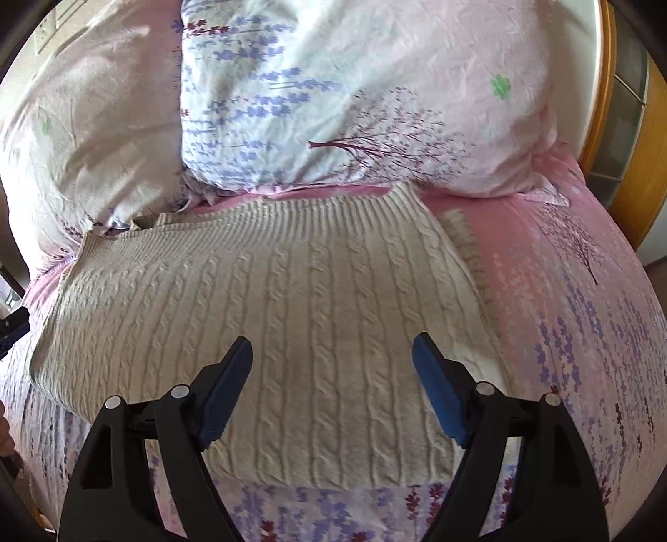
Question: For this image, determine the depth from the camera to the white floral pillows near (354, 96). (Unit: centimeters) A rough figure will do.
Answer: 16 cm from the camera.

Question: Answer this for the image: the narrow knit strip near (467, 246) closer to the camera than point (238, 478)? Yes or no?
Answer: no

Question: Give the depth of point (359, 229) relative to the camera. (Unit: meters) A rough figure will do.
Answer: Somewhere near 0.19 m.

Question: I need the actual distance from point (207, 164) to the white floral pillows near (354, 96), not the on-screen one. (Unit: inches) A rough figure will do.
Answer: Roughly 6 in in a straight line.

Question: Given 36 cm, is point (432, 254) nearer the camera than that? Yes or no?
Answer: yes

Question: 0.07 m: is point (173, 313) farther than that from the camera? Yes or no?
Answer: yes

